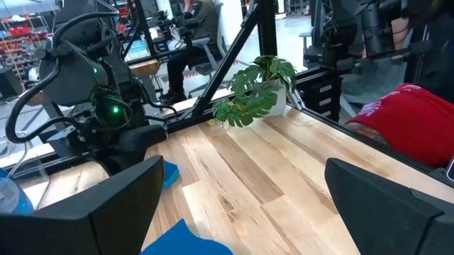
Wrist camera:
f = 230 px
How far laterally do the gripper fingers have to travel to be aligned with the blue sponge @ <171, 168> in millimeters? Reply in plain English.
Around 112 mm to the left.
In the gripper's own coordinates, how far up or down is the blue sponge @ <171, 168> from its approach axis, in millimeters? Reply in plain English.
It's 148 mm down in the gripper's frame.
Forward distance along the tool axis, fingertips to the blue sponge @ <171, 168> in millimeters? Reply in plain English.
Close to 260 mm.
